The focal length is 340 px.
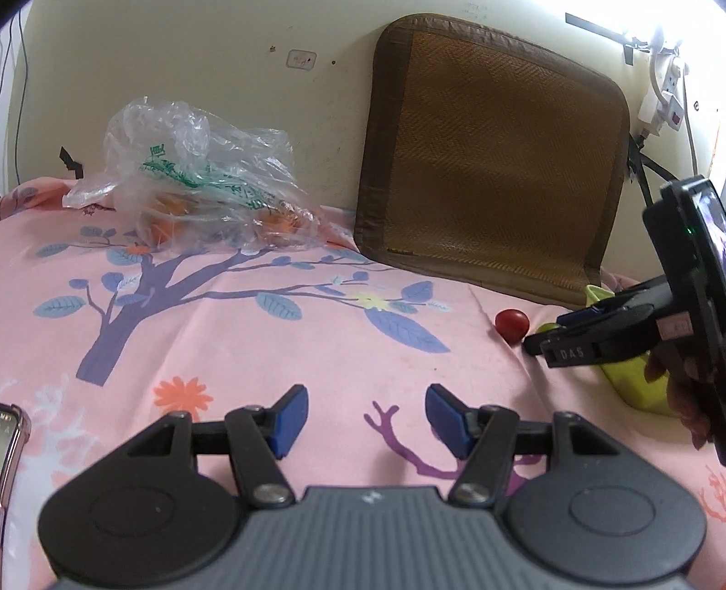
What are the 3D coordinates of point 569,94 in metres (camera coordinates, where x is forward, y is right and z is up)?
(0.332, 0.270, 0.271)

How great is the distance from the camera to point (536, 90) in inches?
13.15

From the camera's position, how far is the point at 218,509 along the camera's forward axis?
1.98 inches

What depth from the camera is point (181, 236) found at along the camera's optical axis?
0.966 ft

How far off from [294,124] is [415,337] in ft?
0.977

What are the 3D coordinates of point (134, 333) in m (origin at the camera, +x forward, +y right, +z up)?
(0.181, -0.146, -0.023)

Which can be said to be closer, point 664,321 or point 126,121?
point 664,321

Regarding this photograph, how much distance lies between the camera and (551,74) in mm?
321

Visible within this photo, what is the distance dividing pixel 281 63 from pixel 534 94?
0.314 metres

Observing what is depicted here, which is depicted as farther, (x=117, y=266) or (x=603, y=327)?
(x=117, y=266)

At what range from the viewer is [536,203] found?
407mm

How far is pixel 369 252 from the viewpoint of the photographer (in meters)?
0.393

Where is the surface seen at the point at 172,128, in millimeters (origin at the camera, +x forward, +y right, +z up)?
(246, -172, 153)

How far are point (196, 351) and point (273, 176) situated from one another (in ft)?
0.766

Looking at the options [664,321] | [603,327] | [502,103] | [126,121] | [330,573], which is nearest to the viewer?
[330,573]

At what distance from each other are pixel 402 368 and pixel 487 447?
0.144 meters

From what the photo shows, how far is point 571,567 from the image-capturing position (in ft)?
0.107

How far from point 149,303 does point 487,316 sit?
28.8 cm

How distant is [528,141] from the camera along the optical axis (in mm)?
368

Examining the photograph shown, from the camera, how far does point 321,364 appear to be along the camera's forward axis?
20.3 cm

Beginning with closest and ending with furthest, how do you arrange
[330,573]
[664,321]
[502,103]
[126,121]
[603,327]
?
[330,573]
[664,321]
[603,327]
[126,121]
[502,103]

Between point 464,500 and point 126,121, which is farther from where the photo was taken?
point 126,121

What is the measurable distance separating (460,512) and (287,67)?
1.446 ft
